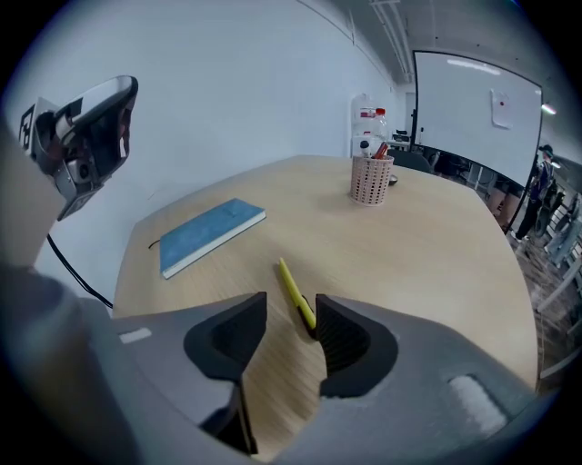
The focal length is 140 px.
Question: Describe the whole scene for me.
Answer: A gripper with black fingers reaches over a light wooden table, with a thin yellow object lying near its tips. A blue book is on the left of the table and a pinkish basket holding some items stands towards the back. Behind the table there is a pale wall, a whiteboard and some people on the right.

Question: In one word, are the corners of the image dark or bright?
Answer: Dark

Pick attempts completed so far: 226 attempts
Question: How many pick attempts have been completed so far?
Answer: So far, 226 attempts have been completed.

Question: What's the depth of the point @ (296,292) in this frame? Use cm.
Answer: 13

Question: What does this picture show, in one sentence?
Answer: It shows a gripper close to a slim yellow object on a wooden table, with a blue book and a small basket also on the table.

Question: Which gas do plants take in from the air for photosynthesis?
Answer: Carbon dioxide

